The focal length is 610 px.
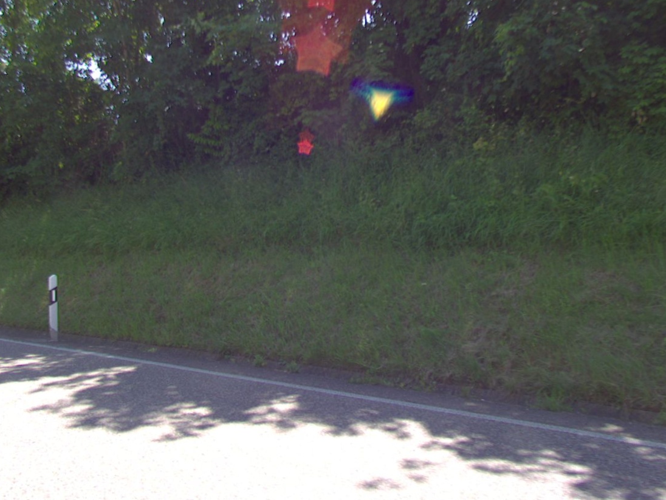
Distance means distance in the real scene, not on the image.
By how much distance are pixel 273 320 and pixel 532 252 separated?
11.6 feet

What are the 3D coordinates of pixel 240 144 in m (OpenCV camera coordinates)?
(-2.12, -2.33, 13.64)

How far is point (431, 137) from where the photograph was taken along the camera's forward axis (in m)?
10.9

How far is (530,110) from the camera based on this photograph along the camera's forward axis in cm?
1083

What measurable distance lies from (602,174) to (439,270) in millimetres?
2402

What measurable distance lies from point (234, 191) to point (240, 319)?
161 inches

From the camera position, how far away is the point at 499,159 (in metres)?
9.13

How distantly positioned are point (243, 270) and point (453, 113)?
14.7 feet

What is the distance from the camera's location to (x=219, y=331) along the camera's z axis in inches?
352

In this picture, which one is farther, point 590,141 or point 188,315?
point 188,315

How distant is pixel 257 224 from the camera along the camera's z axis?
10580mm

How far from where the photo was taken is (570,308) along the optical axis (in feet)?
22.3

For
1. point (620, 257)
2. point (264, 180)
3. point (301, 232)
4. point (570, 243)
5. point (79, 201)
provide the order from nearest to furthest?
1. point (620, 257)
2. point (570, 243)
3. point (301, 232)
4. point (264, 180)
5. point (79, 201)

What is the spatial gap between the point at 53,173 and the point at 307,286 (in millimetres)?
10519

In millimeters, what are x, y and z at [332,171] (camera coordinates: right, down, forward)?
(-35, -1406, 11163)

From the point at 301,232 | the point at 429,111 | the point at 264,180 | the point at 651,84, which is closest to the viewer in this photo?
the point at 651,84

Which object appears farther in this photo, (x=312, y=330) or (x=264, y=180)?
(x=264, y=180)

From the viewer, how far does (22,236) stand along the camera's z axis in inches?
576

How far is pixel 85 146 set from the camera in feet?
55.1

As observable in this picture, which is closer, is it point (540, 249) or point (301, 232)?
point (540, 249)

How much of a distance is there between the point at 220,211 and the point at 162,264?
1.48 m

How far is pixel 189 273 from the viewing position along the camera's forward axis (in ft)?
34.8

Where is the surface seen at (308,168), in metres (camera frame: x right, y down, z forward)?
(-0.50, -1.56, 12.05)
